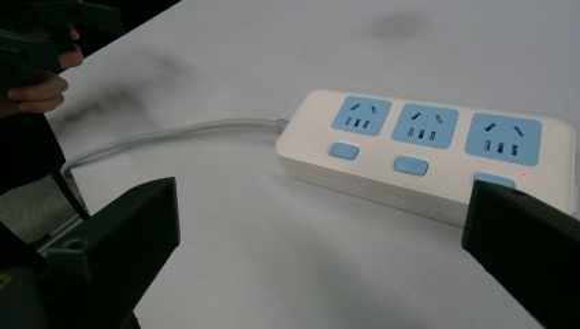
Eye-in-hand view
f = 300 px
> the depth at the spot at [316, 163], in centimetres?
Approx. 19.3 cm
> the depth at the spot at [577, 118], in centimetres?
Approx. 19.3 cm
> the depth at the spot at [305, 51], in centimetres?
Approx. 32.6 cm
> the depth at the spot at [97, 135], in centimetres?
Approx. 34.2 cm
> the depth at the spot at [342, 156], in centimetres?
Approx. 19.1 cm
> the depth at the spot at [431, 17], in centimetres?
Approx. 30.0 cm
